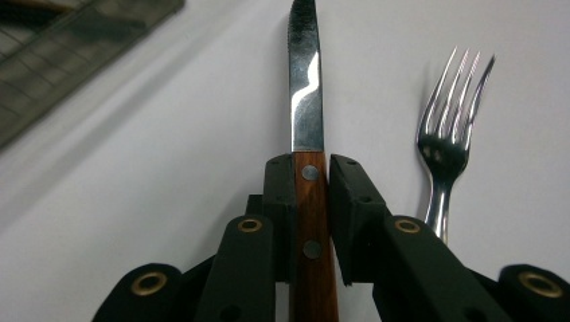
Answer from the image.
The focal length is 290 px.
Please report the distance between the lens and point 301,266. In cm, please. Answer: 8.2 centimetres
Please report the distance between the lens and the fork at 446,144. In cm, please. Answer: 13.3 centimetres
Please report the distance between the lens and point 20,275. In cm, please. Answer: 10.7 centimetres
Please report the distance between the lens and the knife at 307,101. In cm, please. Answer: 11.0 centimetres
